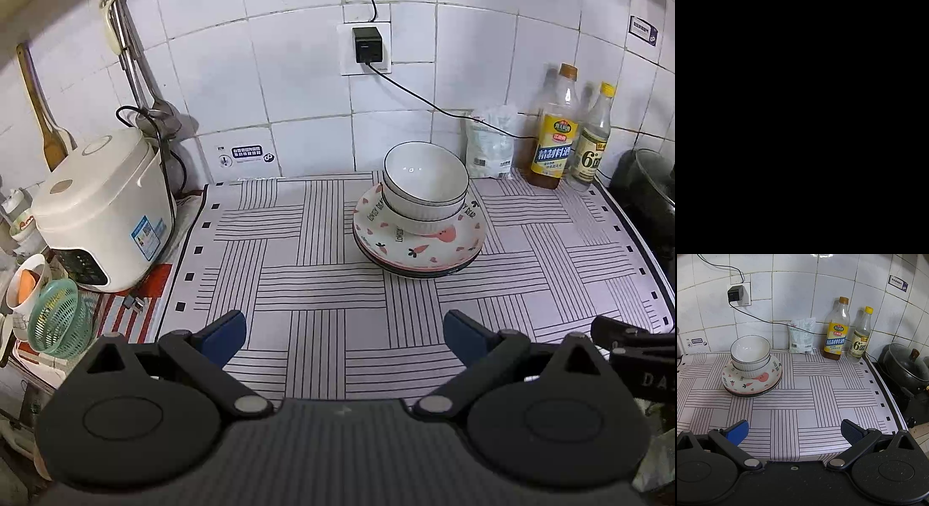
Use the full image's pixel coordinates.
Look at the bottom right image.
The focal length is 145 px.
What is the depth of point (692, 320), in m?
0.449
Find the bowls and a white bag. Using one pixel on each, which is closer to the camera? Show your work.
Bowls: at (750, 357), depth ≈ 39.9 cm
White bag: at (802, 336), depth ≈ 52.7 cm
Compare the depths: 39.9 < 52.7
Answer: bowls
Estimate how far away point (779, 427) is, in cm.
37.8
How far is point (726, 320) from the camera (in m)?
0.486
